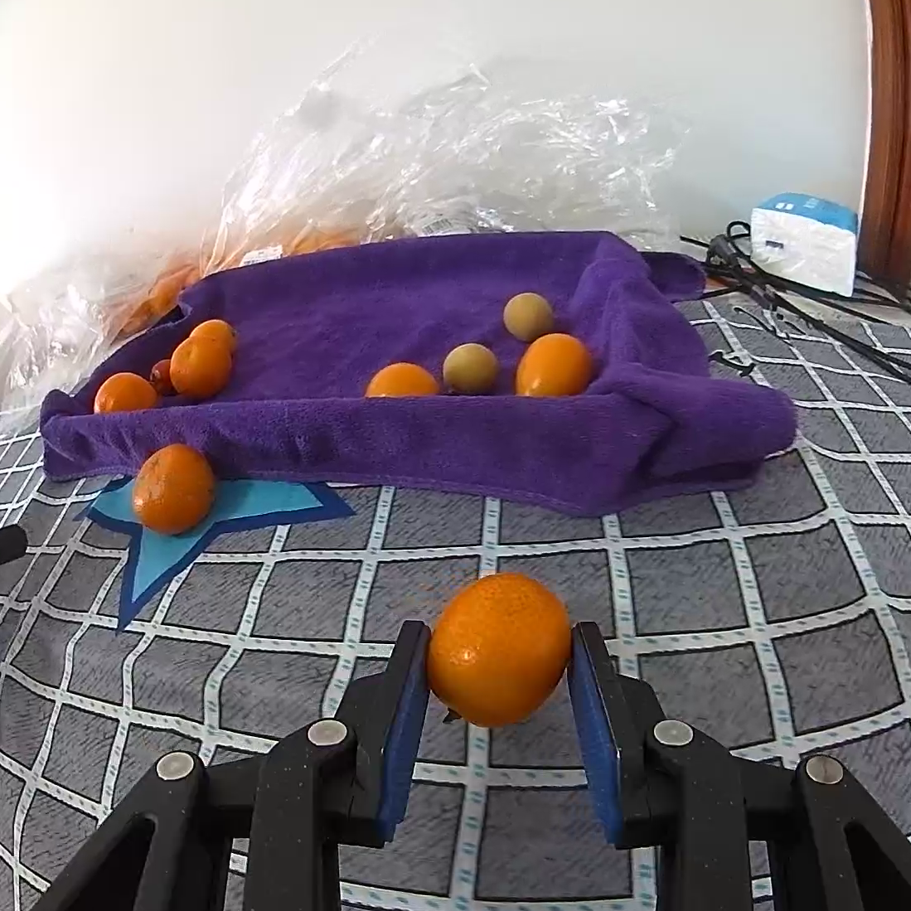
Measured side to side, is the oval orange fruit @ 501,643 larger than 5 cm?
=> no
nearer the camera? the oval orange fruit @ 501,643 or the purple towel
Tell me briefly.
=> The oval orange fruit is closer.
